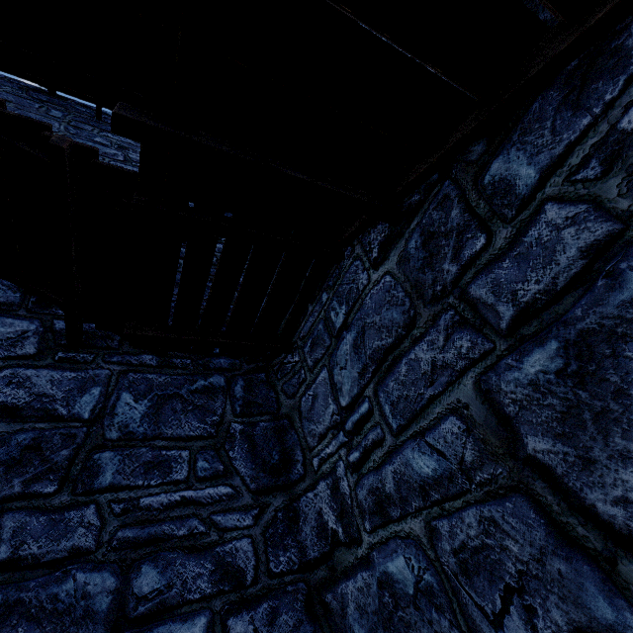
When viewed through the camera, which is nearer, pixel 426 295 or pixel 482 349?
pixel 482 349

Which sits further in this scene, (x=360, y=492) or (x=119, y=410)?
(x=119, y=410)

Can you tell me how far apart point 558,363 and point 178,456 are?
121 inches

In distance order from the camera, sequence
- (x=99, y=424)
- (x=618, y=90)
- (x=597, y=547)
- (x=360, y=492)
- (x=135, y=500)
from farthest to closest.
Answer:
(x=99, y=424)
(x=135, y=500)
(x=360, y=492)
(x=618, y=90)
(x=597, y=547)

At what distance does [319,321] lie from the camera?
3232 mm

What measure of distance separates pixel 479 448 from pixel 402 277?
115cm

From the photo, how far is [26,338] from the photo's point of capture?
126 inches

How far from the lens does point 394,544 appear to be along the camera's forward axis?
1.97m

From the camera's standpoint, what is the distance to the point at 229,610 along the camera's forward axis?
2.39m

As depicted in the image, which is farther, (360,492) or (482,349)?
(360,492)

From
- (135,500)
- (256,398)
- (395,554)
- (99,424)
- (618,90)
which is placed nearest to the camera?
(618,90)

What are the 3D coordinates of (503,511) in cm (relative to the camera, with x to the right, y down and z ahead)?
(84, 87, 142)

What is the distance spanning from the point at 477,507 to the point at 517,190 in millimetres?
1554

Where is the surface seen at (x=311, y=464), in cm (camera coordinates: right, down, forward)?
(-5, 141, 303)

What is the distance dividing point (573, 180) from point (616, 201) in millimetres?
203

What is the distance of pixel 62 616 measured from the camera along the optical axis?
2049mm

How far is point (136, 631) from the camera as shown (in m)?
2.13

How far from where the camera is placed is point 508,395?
146 cm

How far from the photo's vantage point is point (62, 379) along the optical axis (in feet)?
10.1

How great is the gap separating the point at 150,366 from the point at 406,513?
2968 millimetres

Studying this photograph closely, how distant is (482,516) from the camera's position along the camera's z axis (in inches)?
59.1

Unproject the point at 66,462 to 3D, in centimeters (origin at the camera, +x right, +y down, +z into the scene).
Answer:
(-207, 121, 263)

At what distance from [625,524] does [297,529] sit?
249cm
